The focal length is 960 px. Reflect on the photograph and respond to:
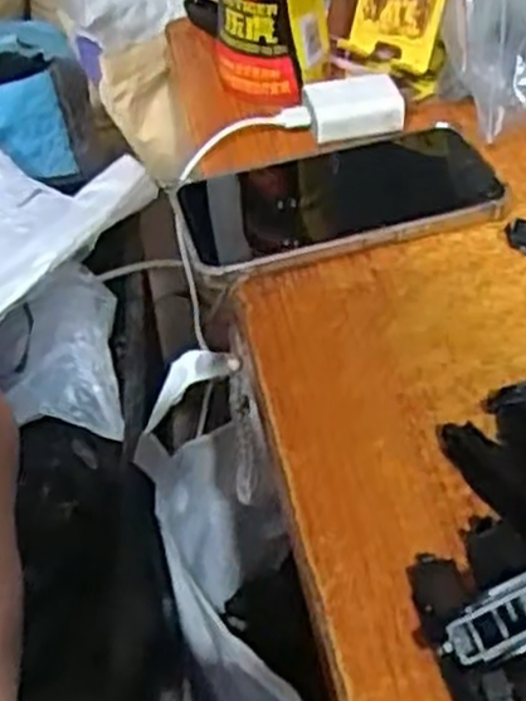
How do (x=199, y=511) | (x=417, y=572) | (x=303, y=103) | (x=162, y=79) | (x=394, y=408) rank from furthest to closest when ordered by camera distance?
1. (x=199, y=511)
2. (x=162, y=79)
3. (x=303, y=103)
4. (x=394, y=408)
5. (x=417, y=572)

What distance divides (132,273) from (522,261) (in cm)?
55.2

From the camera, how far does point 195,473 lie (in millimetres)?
794

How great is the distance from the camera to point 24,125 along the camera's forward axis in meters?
1.022

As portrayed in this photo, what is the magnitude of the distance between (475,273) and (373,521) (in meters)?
0.149

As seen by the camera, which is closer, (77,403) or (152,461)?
(152,461)

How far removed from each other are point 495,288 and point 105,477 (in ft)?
1.568

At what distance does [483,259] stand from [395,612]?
193mm

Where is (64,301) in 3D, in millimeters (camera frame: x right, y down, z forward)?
(-181, -46, 886)

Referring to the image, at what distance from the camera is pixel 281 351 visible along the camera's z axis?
0.437 m

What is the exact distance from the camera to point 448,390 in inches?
16.23

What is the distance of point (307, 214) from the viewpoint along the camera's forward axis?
0.641 m

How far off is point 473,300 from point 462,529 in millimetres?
127

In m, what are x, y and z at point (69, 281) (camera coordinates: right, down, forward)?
(-0.177, -0.065, 0.885)

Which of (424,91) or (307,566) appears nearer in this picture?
(307,566)

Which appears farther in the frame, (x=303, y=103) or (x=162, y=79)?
(x=162, y=79)

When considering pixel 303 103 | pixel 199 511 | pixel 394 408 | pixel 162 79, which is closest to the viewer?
pixel 394 408

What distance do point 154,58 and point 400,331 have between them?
37.6 centimetres

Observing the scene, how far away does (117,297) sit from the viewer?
90.3 cm

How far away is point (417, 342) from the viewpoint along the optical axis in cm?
43.3

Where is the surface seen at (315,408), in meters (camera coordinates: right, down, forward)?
(0.022, 0.024, 0.412)

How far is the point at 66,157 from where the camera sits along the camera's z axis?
1.080m

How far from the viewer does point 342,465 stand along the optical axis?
387 millimetres
